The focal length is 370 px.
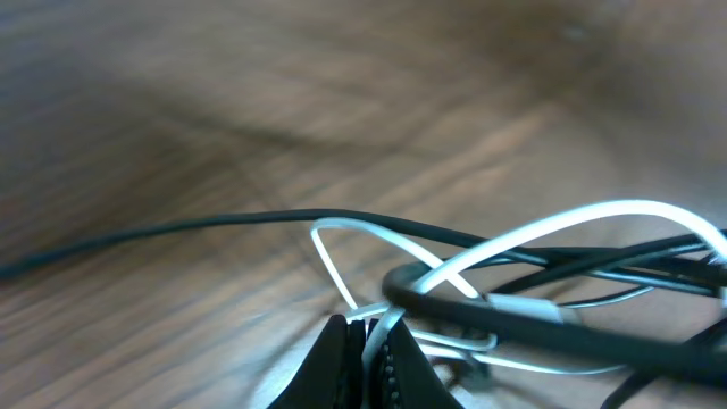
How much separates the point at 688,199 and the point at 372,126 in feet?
0.870

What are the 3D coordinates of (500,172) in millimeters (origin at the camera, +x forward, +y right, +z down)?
(234, 85, -21)

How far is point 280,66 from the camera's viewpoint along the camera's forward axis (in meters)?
0.199

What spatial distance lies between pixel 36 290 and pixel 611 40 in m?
0.393

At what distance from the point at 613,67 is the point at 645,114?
0.045 m

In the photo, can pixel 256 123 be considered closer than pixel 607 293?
Yes

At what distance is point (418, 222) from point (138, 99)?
6.09 inches

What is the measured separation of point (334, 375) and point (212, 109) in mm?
160

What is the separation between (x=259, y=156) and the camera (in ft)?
0.617

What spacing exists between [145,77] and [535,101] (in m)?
0.236

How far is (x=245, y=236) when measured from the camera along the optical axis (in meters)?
0.180

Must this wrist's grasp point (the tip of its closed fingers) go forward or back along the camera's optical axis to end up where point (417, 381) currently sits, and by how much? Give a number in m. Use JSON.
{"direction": "back", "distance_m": 0.032}

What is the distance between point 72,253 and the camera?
0.157 meters

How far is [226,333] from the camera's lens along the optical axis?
0.561ft

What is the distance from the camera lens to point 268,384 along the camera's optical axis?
6.82 inches

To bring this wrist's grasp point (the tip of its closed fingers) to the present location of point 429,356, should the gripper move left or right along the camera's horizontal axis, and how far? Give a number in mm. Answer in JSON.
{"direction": "right", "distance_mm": 36}

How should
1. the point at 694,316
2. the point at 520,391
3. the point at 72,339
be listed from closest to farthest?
the point at 72,339, the point at 520,391, the point at 694,316

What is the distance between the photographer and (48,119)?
0.162 metres

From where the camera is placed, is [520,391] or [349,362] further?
[520,391]

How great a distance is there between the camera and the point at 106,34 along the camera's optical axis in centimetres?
17.4

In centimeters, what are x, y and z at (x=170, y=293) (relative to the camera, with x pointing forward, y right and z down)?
(16.6, -8.9, 4.0)

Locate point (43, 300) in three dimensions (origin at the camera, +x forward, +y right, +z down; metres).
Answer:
(0.152, -0.134, 0.040)

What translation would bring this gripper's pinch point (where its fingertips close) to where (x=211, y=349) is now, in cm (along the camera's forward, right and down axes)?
(7.3, -7.0, 3.3)

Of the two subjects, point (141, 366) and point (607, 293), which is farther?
point (607, 293)

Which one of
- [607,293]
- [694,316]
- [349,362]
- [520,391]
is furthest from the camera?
[694,316]

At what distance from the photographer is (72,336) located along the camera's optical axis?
0.501 ft

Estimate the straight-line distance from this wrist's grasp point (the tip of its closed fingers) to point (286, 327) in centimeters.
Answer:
9.6
